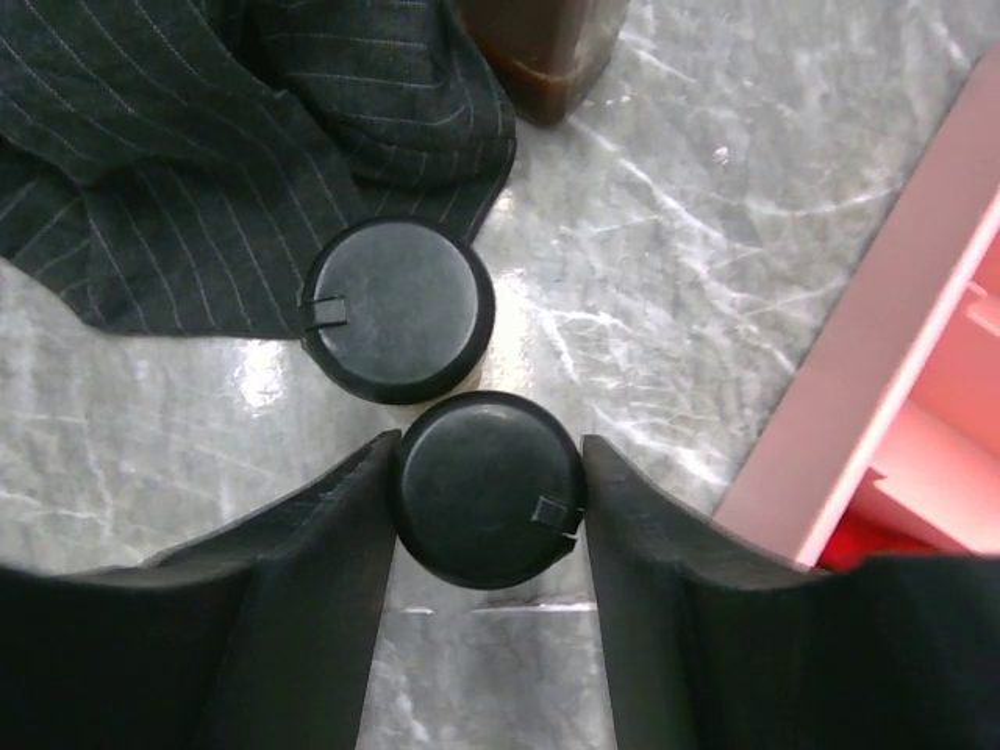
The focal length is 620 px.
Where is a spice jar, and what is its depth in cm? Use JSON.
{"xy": [485, 507], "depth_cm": 12.4}
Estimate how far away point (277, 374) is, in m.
0.23
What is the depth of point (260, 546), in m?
0.08
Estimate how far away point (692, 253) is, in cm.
24.6
